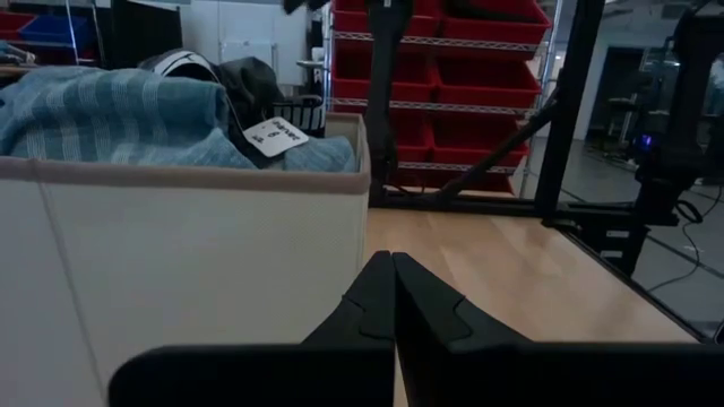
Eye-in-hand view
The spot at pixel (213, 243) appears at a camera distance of 8.1 inches.
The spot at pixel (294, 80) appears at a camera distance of 179.2 inches.
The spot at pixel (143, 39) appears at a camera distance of 138.8 inches.
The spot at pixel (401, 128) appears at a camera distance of 81.6 inches.
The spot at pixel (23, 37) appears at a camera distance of 136.7 inches.
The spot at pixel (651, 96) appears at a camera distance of 192.4 inches.
